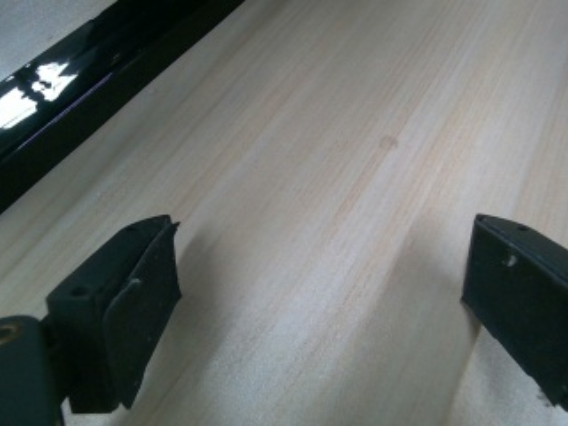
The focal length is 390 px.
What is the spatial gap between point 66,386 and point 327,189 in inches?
3.33

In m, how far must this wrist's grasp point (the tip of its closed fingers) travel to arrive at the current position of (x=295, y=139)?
0.037

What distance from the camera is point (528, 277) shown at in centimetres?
7.0

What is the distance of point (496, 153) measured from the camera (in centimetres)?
12.8

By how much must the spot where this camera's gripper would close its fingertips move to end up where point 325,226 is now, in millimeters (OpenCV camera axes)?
(3, -4, 1)

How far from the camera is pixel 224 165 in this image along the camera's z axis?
124 mm

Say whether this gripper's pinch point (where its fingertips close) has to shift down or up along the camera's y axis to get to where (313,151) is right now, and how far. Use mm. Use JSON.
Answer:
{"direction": "up", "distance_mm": 28}

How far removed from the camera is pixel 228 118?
0.134 m

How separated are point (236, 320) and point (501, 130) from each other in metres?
0.109

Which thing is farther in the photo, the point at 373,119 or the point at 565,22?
the point at 565,22

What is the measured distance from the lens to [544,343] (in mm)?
68

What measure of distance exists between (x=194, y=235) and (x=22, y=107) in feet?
0.219

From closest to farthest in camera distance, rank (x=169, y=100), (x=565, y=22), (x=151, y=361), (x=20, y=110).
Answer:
(x=151, y=361)
(x=20, y=110)
(x=169, y=100)
(x=565, y=22)

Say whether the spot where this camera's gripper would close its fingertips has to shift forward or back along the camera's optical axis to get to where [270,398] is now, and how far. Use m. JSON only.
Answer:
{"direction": "back", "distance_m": 0.021}

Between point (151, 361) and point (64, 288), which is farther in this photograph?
point (151, 361)

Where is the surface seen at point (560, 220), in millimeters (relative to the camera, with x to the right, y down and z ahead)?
(84, 2, 116)

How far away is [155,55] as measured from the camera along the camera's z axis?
138mm

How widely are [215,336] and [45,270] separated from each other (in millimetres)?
52

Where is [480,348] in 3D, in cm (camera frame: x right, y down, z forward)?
(5.0, 3.5, 9.8)

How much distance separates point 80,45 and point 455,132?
0.132m

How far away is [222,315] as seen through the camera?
102 millimetres

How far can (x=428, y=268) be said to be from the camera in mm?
108

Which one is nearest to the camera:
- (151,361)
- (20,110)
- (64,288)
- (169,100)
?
(64,288)

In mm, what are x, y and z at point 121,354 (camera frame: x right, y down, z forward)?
(-27, 23, 64)

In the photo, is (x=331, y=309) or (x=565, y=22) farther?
(x=565, y=22)

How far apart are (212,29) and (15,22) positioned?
3.22 inches

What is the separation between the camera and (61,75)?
0.124 m
